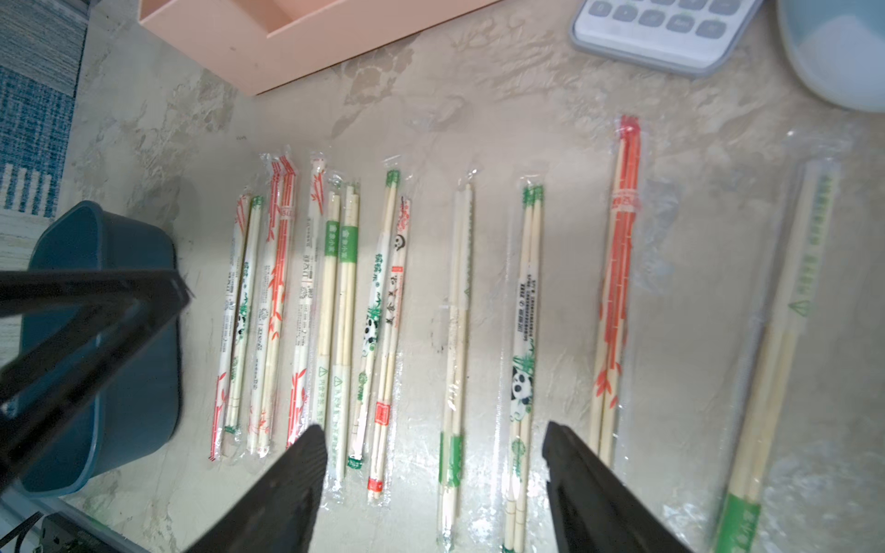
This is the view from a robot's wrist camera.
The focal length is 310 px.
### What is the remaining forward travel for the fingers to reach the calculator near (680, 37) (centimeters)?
13.5 cm.

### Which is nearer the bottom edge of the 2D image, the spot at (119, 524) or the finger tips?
The spot at (119, 524).

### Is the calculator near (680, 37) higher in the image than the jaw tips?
Yes.

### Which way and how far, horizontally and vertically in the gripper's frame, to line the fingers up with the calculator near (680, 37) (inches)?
Right 5.0 in and up 4.7 in.

